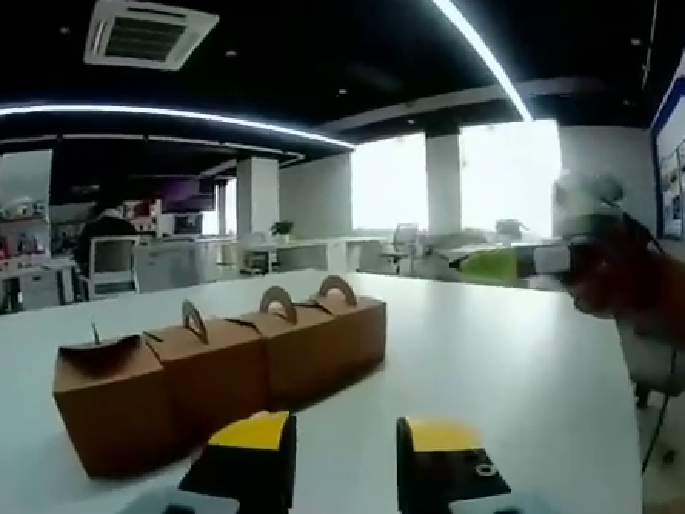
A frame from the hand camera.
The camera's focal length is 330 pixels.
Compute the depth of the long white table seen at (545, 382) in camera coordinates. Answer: The distance between the lens and the long white table seen at (545, 382) is 0.32 meters.
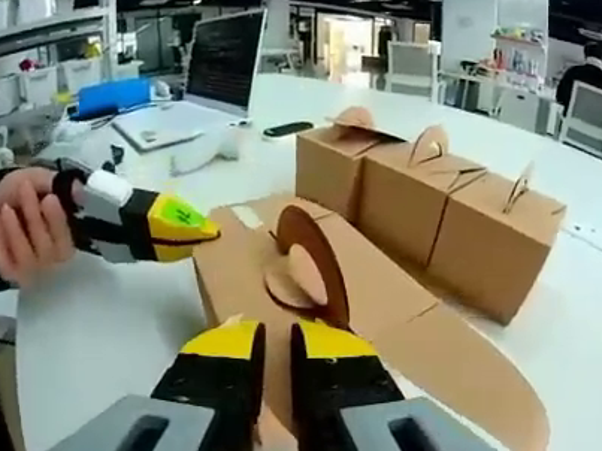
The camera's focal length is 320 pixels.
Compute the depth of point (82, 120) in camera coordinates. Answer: The distance between the lens and point (82, 120) is 0.78 meters.
